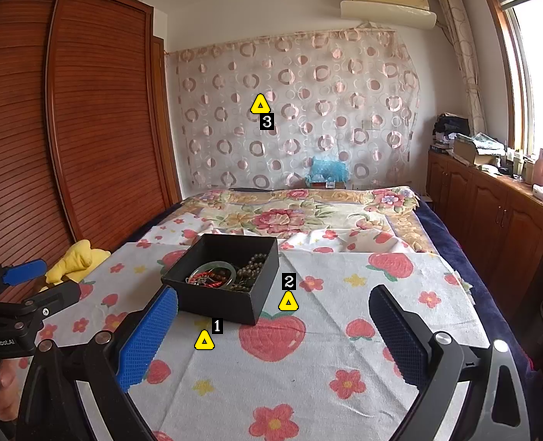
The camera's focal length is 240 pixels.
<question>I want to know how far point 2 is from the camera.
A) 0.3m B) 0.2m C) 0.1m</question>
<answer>A) 0.3m</answer>
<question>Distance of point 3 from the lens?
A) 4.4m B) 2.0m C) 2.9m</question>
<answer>B) 2.0m</answer>
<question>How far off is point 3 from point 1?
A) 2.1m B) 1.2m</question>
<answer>A) 2.1m</answer>
